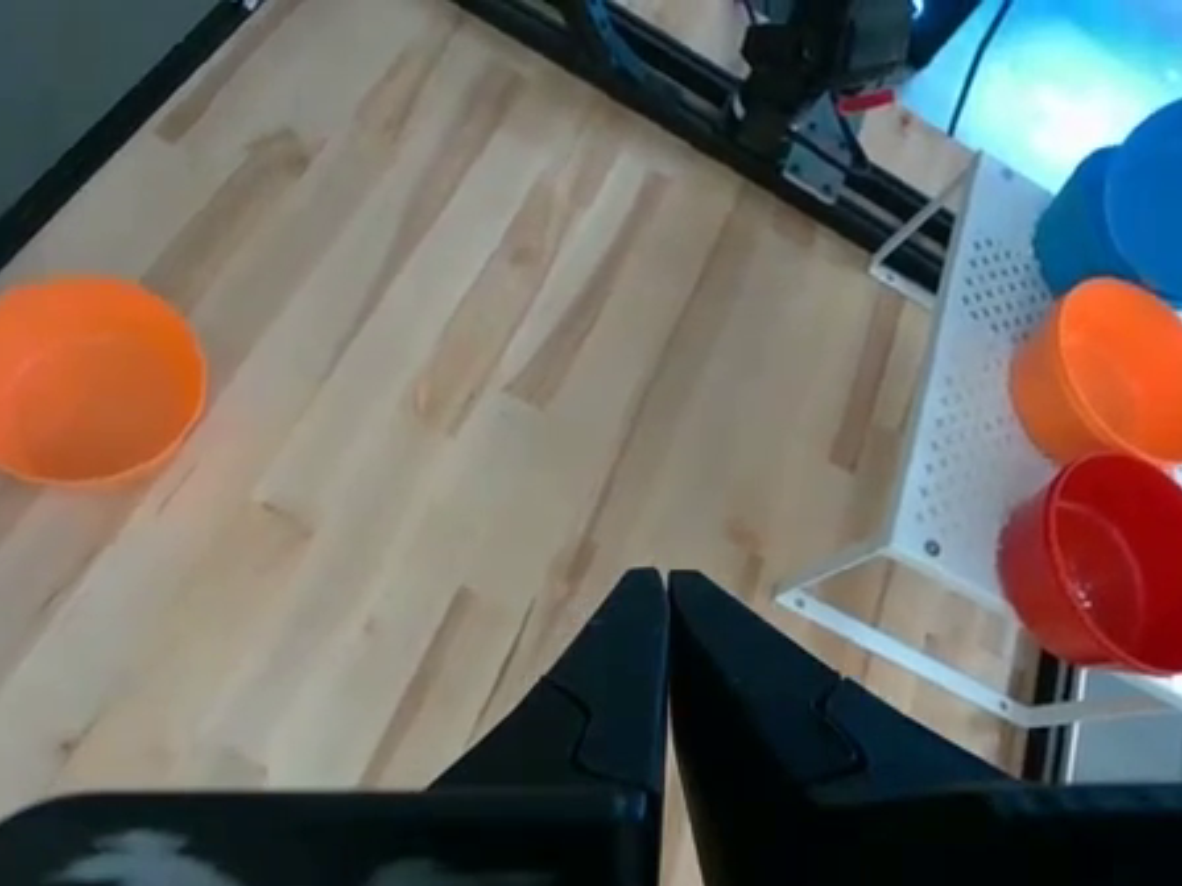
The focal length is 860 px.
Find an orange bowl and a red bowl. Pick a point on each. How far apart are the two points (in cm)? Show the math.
Orange bowl: at (75, 370), depth ≈ 47.8 cm
Red bowl: at (1114, 562), depth ≈ 49.2 cm
Gap across the image ≈ 60.0 cm
Depth gap = 49.2 - 47.8 = 1.4 cm
Distance = sqrt(gap across the image^2 + depth gap^2) = sqrt(60.0^2 + 1.4^2) = 60.0 cm
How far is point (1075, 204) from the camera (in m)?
0.55
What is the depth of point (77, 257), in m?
0.51
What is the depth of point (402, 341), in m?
0.56
